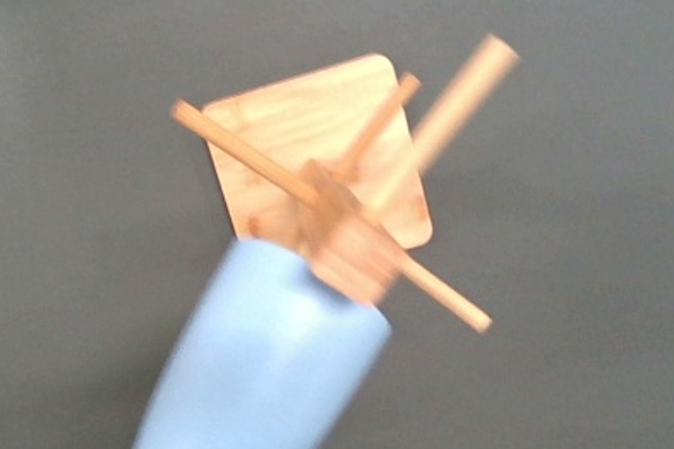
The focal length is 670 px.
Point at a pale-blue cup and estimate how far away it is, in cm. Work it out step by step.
Pixel: (275, 352)
Edges: (177, 345), (324, 436)
Size in pixels = sqrt((324 - 177)^2 + (436 - 345)^2) = 173 px
Physical size: about 7.1 cm
Distance from the camera = focal length * physical size / size in pixels = 670 * 7.1 / 173 = 27.5 cm
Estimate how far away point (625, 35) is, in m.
0.535
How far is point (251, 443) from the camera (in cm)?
25.2
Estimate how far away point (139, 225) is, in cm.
57.3
